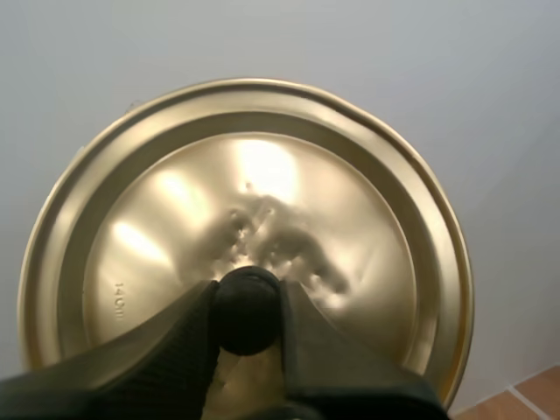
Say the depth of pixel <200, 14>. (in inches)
around 11.4 inches
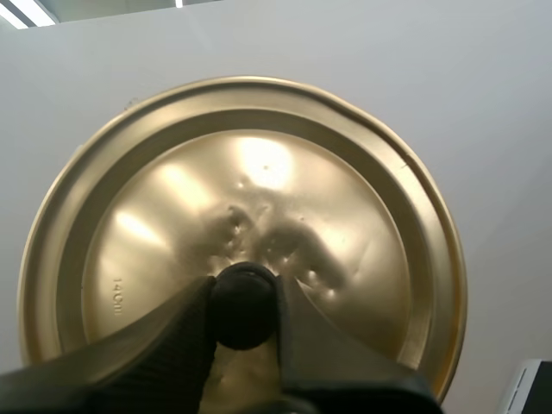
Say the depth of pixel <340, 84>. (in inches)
around 15.5 inches
